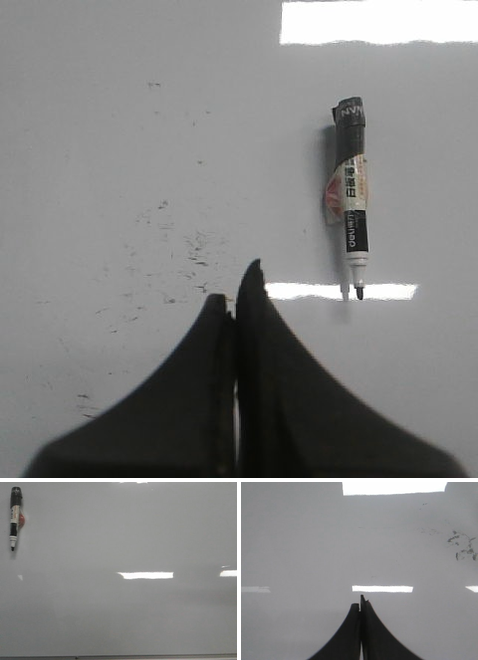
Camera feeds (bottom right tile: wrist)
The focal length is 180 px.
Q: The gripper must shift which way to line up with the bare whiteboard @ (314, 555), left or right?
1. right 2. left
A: 2
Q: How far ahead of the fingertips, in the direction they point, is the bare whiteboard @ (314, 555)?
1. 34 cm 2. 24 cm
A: 2
